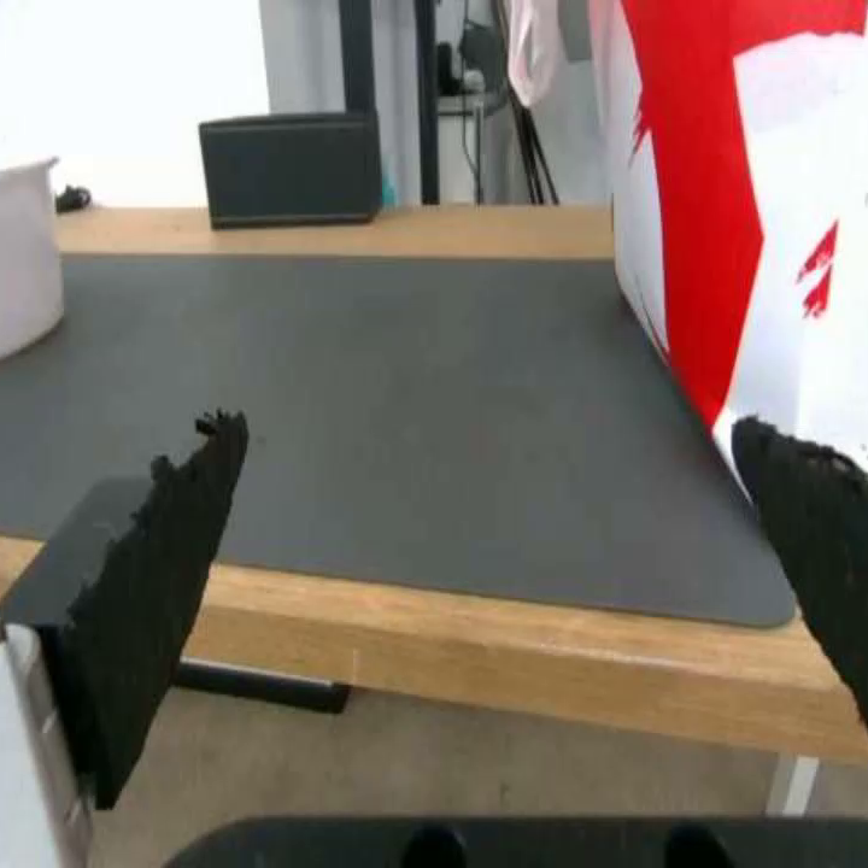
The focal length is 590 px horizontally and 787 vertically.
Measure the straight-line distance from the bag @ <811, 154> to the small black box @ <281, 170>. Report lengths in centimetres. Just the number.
63
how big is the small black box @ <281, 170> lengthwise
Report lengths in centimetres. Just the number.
21
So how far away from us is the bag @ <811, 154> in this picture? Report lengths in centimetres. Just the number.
18
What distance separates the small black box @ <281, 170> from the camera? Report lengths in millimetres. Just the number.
702
